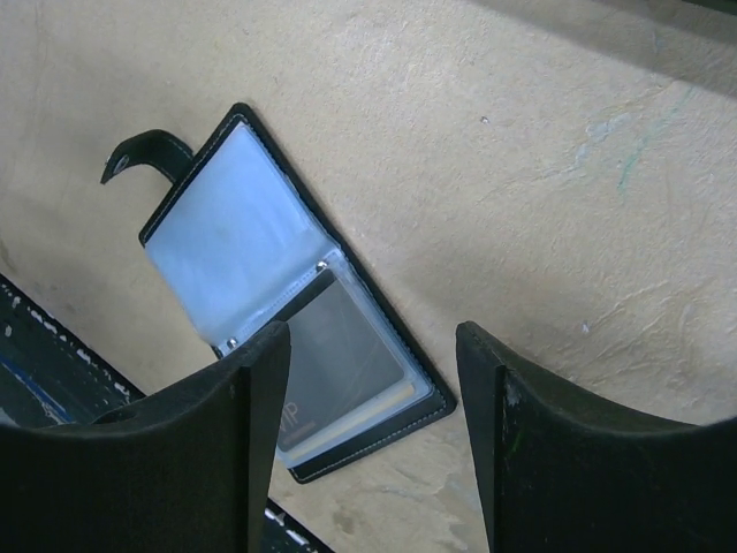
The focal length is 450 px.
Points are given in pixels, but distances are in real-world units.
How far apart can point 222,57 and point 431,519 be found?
22.7 centimetres

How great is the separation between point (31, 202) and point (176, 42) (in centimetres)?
16.4

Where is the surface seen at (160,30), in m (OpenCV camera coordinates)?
(-0.100, -0.117, 0.207)

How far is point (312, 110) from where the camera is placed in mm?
183

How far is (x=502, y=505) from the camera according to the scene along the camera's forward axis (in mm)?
97

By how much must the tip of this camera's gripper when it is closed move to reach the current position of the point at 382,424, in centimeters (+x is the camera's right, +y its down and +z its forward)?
(0.4, 4.5, 4.4)

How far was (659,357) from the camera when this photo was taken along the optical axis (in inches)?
5.84

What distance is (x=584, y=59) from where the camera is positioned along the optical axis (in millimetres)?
138

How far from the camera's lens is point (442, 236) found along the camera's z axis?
0.563ft

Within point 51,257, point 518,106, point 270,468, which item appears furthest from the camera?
point 51,257

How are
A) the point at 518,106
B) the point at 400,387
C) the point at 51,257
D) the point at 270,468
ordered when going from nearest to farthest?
the point at 270,468 → the point at 518,106 → the point at 400,387 → the point at 51,257

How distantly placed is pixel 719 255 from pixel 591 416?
97 mm

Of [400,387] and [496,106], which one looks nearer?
[496,106]

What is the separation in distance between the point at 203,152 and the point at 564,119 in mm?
153

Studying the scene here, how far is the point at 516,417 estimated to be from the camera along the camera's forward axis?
8.7 cm

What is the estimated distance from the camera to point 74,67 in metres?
0.238

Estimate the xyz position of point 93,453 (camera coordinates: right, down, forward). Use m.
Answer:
(-0.029, 0.018, 0.047)

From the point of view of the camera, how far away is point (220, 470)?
0.271 feet

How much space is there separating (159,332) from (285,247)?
117mm

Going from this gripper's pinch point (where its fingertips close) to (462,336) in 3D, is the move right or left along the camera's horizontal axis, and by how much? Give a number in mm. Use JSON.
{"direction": "right", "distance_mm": 28}

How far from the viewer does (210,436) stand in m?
0.078

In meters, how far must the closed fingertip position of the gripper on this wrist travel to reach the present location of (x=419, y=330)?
0.041

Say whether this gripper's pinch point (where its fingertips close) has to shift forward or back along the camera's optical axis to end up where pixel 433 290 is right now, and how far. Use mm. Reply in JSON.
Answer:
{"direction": "forward", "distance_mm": 29}

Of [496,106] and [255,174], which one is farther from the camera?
[255,174]

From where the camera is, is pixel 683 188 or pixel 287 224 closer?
pixel 683 188

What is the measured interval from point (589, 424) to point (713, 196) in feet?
0.345

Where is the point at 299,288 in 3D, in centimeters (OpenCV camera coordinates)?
(-3.3, 0.3, 19.6)
